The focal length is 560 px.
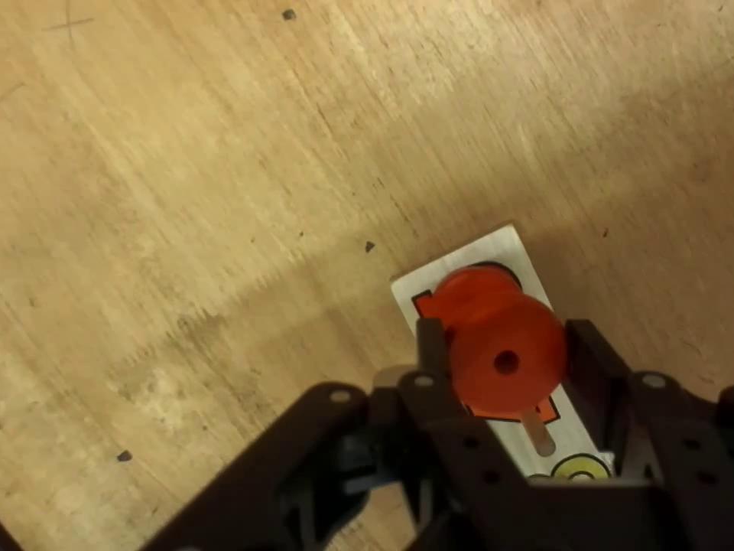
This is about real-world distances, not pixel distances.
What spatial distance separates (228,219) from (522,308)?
12.7 cm

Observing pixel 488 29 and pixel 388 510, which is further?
pixel 388 510

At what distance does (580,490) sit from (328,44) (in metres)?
0.182

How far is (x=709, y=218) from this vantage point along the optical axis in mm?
214

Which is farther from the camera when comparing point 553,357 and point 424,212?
point 424,212

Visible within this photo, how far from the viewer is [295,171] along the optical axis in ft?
0.739

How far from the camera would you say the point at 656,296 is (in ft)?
0.728

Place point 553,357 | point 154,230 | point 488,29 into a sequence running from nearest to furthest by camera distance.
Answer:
point 553,357, point 488,29, point 154,230

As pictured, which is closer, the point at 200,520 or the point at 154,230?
the point at 200,520

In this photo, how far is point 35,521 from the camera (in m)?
0.264

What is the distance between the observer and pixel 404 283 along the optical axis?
228 mm

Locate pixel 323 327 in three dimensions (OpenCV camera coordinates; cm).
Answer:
(-1.8, 2.2, 23.6)

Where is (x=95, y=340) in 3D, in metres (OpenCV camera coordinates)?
(-0.114, 0.028, 0.246)

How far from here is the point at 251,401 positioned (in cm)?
24.5

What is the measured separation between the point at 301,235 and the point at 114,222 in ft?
0.250

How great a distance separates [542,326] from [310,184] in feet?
0.363

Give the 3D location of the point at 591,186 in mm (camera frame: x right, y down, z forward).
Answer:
(89, -35, 216)

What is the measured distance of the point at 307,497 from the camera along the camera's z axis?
0.098 metres

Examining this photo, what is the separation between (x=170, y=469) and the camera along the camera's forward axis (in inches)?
9.99

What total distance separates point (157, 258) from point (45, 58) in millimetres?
86

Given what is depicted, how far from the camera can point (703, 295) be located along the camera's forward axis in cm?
22.0

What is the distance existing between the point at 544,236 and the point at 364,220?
73 mm

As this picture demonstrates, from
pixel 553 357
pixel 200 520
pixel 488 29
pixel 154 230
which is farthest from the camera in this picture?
pixel 154 230
